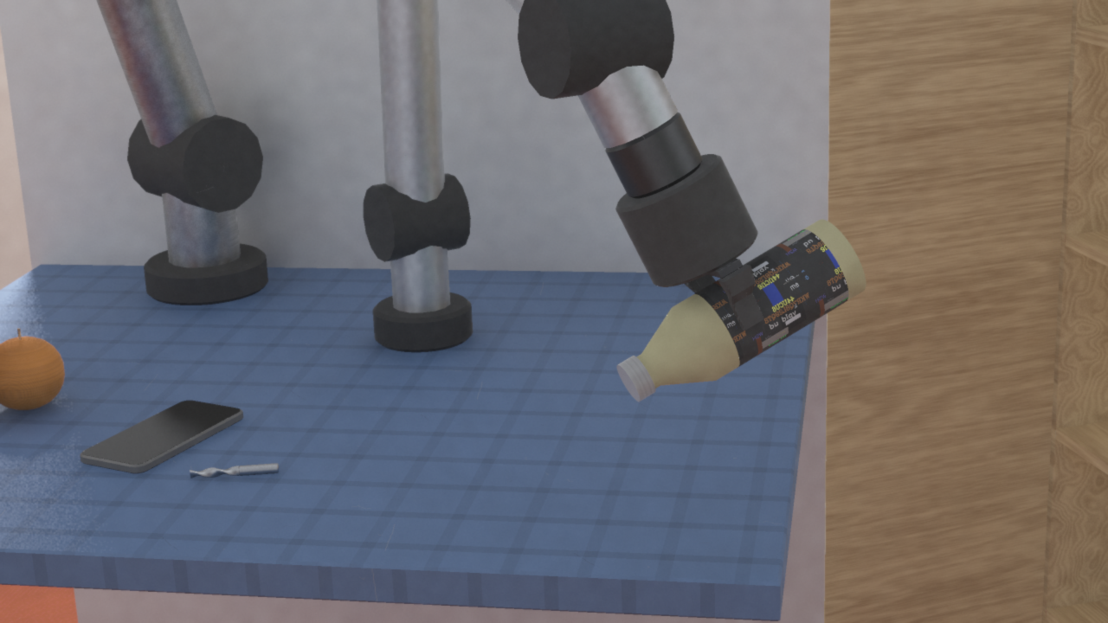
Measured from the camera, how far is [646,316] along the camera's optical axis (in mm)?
1813

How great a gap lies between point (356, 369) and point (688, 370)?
0.527 meters

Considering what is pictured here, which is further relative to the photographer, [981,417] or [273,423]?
[981,417]

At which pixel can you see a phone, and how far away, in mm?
(161, 436), 1520 mm

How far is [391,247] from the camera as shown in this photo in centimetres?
170.0

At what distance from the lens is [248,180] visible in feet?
6.261

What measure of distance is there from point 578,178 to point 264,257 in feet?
1.158

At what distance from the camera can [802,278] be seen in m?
1.252

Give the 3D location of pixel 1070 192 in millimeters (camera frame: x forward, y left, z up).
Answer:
(2091, -602, 139)

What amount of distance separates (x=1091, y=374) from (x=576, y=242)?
676 mm

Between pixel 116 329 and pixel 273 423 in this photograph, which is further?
pixel 116 329

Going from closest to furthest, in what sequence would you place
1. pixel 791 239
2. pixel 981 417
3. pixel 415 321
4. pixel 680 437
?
pixel 791 239 → pixel 680 437 → pixel 415 321 → pixel 981 417

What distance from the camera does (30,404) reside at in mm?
1599

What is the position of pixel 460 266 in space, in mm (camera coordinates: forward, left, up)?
(1996, 103, 51)

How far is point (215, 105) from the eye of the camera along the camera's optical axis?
1988 millimetres

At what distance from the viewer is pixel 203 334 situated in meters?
1.810

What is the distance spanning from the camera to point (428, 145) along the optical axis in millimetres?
1689

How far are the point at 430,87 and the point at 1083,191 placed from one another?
84.9 cm
